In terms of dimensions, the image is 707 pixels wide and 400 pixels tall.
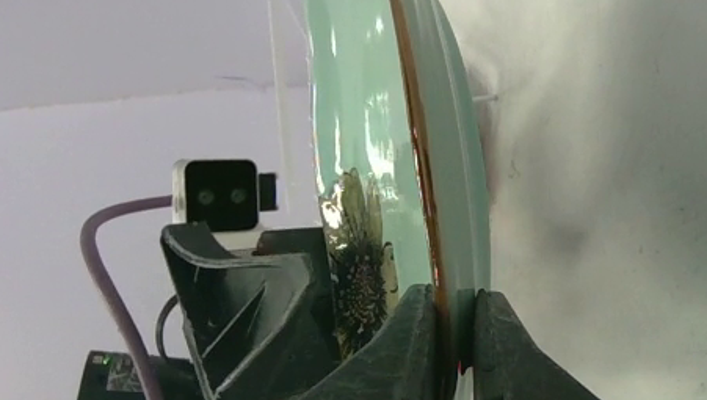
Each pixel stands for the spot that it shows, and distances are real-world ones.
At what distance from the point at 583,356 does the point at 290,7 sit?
0.630 meters

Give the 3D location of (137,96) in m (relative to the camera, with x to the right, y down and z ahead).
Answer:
(-0.299, -0.146, 1.028)

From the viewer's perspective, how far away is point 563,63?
1.125 ft

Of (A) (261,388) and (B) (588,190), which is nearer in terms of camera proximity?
(A) (261,388)

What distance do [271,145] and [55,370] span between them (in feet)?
1.319

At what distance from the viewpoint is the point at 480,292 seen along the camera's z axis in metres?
0.135

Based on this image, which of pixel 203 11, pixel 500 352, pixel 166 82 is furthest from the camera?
pixel 166 82

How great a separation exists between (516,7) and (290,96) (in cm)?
67.9

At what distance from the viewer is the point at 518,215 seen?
1.407 ft

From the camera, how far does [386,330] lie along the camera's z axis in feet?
0.370

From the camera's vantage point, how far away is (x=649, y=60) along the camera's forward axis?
264 millimetres

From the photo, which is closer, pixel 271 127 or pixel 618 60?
pixel 618 60

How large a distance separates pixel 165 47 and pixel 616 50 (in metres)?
0.734

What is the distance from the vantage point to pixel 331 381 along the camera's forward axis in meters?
0.092

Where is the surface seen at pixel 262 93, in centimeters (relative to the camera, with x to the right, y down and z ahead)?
(-12.9, -15.8, 105.1)

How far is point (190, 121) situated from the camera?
1026 millimetres

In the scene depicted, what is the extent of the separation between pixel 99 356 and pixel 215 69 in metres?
0.657

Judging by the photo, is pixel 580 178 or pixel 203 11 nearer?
pixel 580 178

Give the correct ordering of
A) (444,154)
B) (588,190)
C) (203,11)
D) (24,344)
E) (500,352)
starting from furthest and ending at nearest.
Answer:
1. (24,344)
2. (203,11)
3. (588,190)
4. (444,154)
5. (500,352)

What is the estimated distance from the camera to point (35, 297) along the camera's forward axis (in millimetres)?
932

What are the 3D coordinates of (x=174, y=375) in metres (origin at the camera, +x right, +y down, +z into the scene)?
(-0.091, 0.091, 0.370)

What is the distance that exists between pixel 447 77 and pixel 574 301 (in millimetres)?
254

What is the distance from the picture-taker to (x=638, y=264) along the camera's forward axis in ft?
0.946
